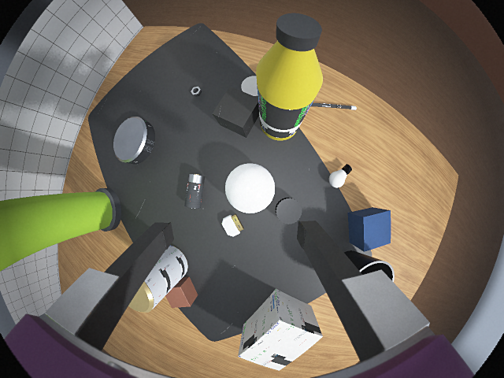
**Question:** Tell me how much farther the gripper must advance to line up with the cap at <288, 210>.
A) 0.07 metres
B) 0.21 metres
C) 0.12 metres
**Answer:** C)

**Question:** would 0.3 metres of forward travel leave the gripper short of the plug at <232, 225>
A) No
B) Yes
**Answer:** A)

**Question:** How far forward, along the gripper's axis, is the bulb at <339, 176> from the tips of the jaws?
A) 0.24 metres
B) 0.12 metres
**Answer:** B)

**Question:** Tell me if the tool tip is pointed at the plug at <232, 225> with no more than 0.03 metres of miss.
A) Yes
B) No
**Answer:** B)

